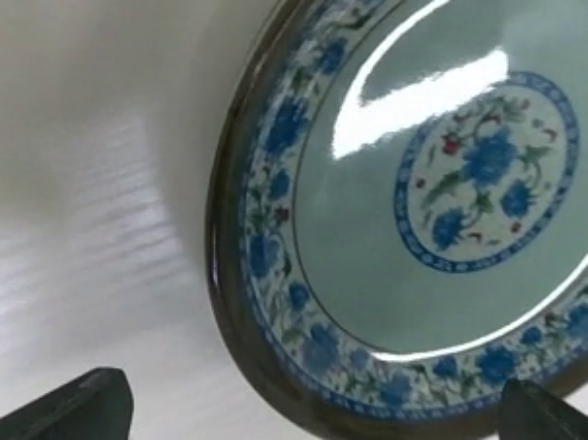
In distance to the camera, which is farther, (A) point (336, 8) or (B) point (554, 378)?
(B) point (554, 378)

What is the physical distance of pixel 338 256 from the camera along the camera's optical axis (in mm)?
183

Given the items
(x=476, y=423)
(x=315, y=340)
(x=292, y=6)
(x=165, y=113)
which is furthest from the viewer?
(x=476, y=423)

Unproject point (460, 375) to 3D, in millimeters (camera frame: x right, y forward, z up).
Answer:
(48, 211, -44)

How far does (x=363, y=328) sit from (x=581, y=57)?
3.34 inches

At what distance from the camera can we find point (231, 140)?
145 millimetres

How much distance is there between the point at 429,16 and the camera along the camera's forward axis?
165 millimetres

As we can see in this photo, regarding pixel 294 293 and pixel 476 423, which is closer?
pixel 294 293

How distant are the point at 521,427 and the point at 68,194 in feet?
0.339

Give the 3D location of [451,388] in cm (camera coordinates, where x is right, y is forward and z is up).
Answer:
(4.5, 21.0, -4.8)

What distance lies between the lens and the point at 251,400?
0.208 metres

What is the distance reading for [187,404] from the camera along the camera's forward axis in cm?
20.1

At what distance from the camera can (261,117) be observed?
15.0 centimetres

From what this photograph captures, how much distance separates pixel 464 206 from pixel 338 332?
0.148 ft

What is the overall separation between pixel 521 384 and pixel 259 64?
74mm

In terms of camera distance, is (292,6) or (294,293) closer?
(292,6)

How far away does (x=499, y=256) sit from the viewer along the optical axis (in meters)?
0.204

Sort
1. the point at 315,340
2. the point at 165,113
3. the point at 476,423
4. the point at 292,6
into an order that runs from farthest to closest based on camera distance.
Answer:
the point at 476,423, the point at 315,340, the point at 165,113, the point at 292,6

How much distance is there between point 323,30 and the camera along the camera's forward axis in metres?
0.151

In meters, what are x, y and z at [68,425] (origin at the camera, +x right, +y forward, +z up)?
(-0.035, 0.118, -0.032)

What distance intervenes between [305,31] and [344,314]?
74mm

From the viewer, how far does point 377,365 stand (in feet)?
0.654

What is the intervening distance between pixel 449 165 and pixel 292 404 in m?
0.069
